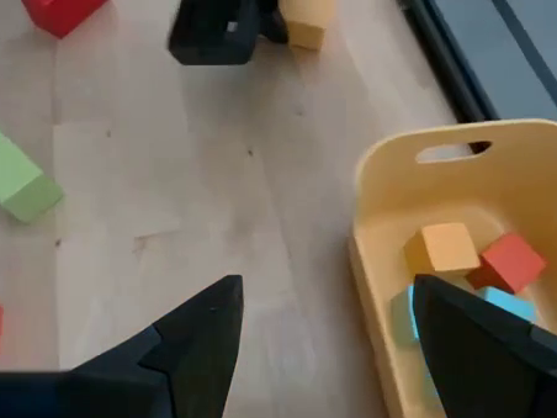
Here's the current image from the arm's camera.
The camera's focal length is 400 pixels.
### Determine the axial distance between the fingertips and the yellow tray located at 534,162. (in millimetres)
141 millimetres

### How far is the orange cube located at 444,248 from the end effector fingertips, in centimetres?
15.0 centimetres

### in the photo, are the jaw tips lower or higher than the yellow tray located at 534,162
Lower

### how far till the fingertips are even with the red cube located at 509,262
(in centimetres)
11.8 centimetres

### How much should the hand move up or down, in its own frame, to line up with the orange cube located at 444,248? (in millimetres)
40 millimetres down

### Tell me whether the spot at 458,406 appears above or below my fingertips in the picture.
Below

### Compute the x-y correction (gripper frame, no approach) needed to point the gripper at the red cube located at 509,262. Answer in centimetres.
12.0 centimetres right; 4.8 centimetres down

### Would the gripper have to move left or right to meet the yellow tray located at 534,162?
Right

